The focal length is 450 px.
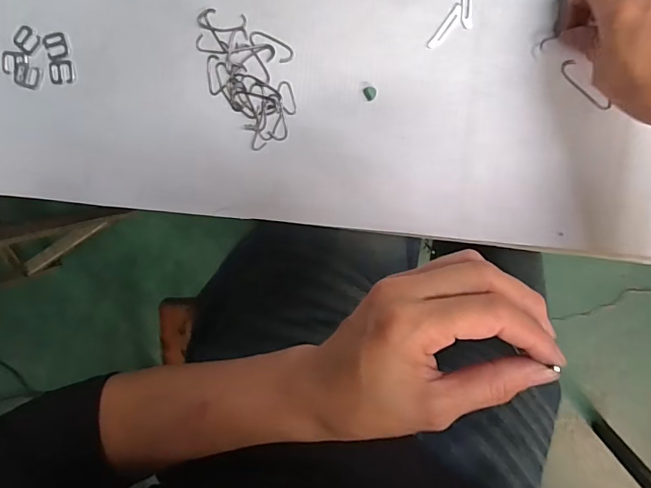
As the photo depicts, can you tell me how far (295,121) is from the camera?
0.320 m

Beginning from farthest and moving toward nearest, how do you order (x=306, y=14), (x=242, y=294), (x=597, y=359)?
1. (x=597, y=359)
2. (x=242, y=294)
3. (x=306, y=14)

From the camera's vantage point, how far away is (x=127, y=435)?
0.845 feet

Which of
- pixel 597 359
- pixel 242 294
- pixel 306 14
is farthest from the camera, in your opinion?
pixel 597 359

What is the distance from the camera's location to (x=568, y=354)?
1196mm

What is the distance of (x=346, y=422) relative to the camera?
21.4 cm

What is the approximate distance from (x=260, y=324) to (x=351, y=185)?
0.547 feet

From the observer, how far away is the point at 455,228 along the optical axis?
0.329 m

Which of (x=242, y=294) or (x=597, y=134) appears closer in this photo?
(x=597, y=134)

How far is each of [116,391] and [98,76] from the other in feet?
0.722

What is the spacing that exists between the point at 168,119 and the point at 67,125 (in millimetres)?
79

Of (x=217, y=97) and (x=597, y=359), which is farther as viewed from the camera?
(x=597, y=359)

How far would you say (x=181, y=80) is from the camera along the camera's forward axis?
0.318 m

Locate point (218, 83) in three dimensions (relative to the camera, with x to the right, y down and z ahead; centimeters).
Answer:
(-7.7, -11.6, 31.7)

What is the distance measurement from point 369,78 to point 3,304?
1.236 m

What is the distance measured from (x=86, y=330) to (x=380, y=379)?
1300mm

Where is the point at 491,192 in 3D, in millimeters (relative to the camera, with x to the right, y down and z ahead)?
(119, -38, 325)

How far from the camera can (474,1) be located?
0.984 ft

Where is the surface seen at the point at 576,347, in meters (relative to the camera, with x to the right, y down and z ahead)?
(0.626, 0.253, 1.163)

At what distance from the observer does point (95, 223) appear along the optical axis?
101.8 centimetres

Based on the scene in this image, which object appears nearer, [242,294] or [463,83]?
[463,83]

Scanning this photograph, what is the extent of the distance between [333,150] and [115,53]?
174mm

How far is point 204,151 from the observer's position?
12.95 inches
